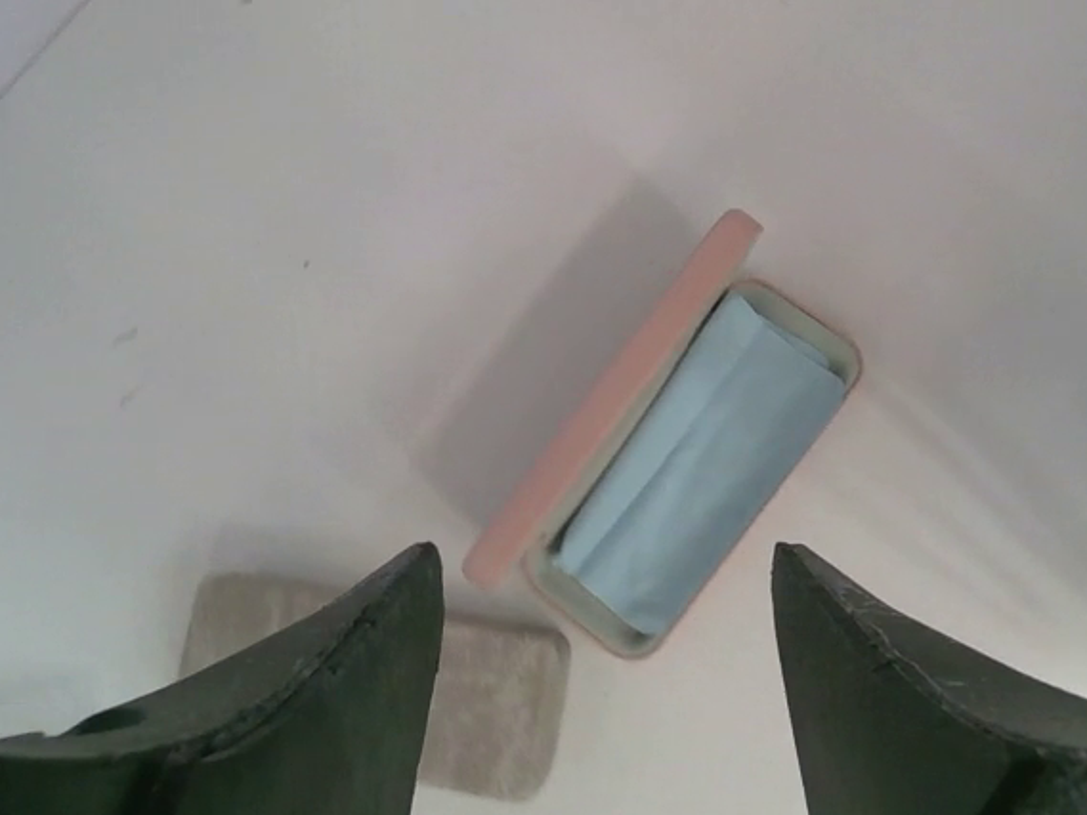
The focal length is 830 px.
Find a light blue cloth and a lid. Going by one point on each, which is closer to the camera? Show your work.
Light blue cloth: pixel (749, 399), depth ≈ 35.4 cm
Lid: pixel (715, 262), depth ≈ 27.9 cm
Compare the depths: 27.9 < 35.4
Closer to the camera: lid
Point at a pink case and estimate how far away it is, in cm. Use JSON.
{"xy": [524, 529], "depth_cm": 28.0}
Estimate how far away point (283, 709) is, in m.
0.077
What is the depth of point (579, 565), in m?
0.357
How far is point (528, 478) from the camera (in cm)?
28.2
